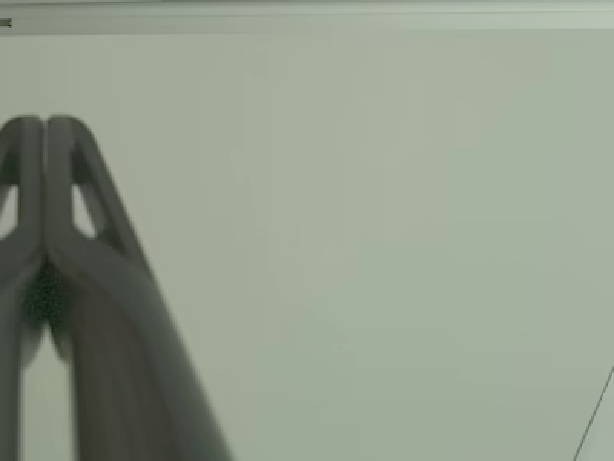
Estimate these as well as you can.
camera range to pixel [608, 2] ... 806 mm
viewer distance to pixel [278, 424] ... 1051 mm
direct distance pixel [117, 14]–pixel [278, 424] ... 599 mm
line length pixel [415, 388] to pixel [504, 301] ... 154 mm
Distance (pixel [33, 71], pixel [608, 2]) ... 559 mm
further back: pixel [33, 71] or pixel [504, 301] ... Pixel [504, 301]
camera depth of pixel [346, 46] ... 760 mm
